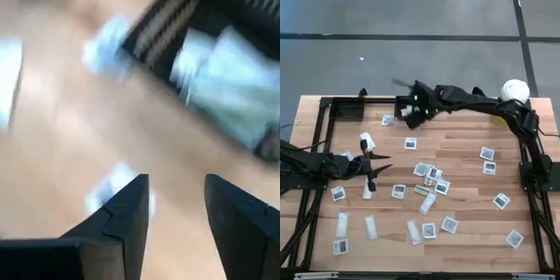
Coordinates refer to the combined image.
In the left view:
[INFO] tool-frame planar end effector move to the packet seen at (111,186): left 5 cm / down 7 cm
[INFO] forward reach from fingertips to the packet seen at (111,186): 11 cm
